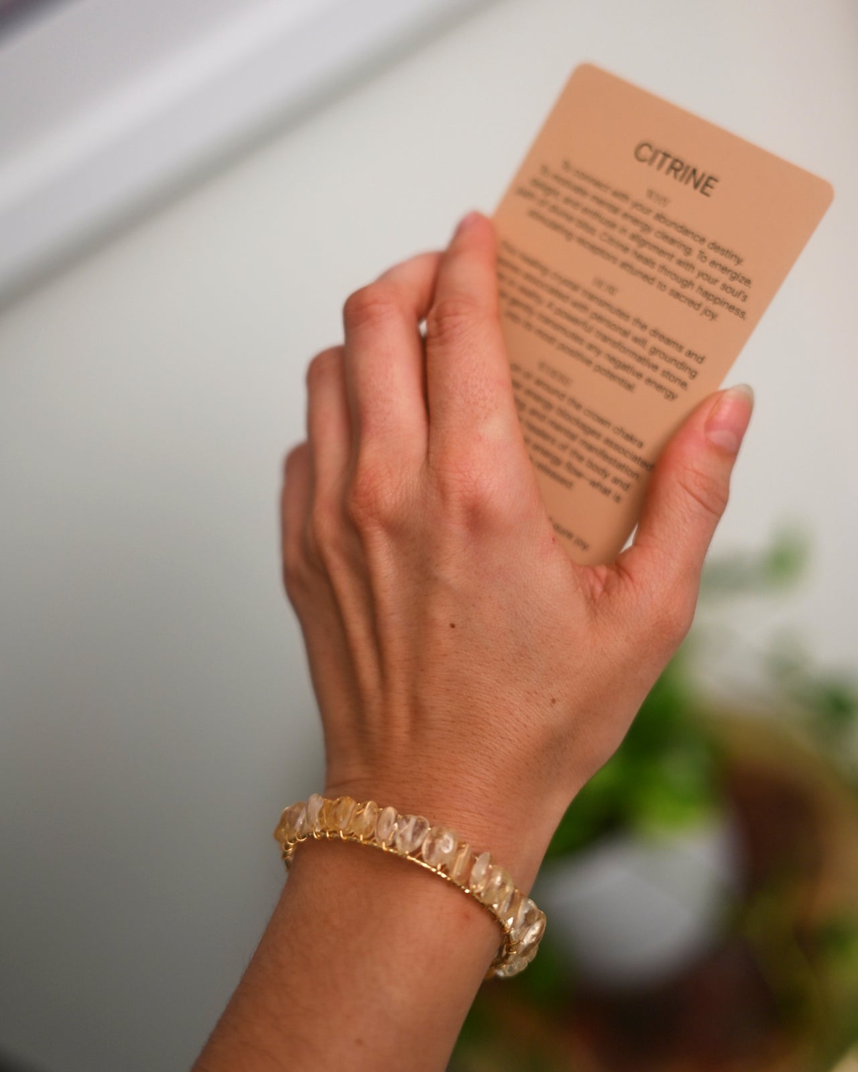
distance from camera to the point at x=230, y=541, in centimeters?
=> 47.0
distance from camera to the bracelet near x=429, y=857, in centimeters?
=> 28.8
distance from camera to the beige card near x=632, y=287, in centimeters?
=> 33.3
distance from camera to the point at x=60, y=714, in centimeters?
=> 45.5
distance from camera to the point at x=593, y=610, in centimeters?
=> 31.2
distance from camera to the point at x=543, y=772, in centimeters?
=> 30.6
